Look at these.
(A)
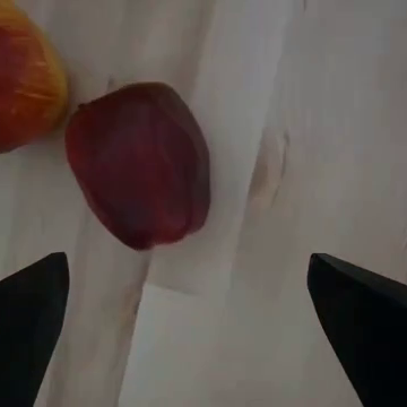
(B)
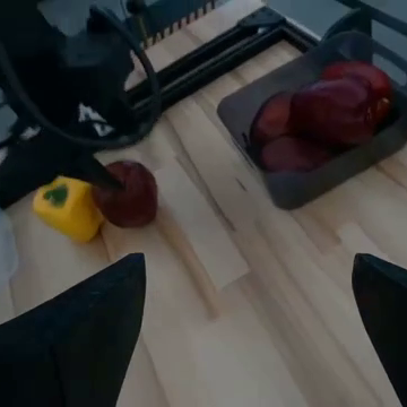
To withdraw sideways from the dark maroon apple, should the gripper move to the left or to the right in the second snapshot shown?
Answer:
Left
